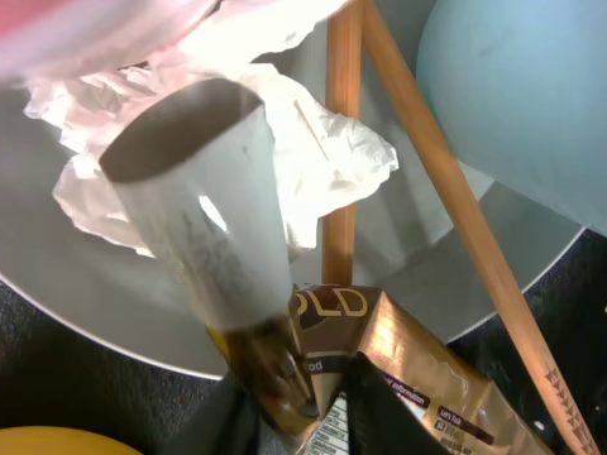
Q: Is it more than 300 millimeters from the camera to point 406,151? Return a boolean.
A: False
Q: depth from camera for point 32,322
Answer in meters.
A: 0.117
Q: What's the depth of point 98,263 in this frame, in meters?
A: 0.109
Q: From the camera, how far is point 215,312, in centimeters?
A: 7.0
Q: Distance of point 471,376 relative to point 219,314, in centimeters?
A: 7.0
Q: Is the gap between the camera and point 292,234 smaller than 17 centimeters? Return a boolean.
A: True
